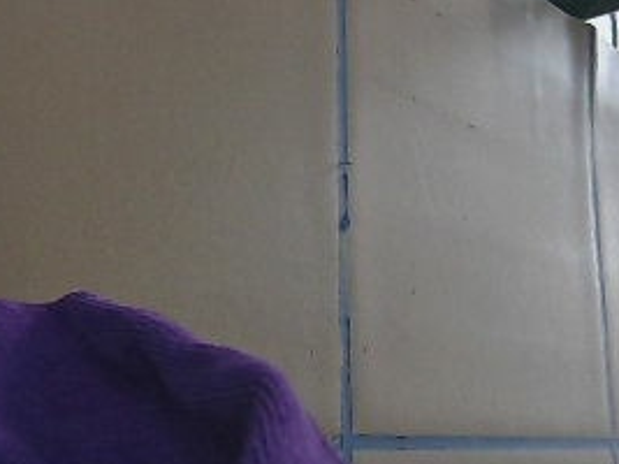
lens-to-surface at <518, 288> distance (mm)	873
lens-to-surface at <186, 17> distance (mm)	597
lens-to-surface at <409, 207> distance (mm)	757
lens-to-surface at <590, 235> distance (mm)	1003
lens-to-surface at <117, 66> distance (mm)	550
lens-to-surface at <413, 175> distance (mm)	766
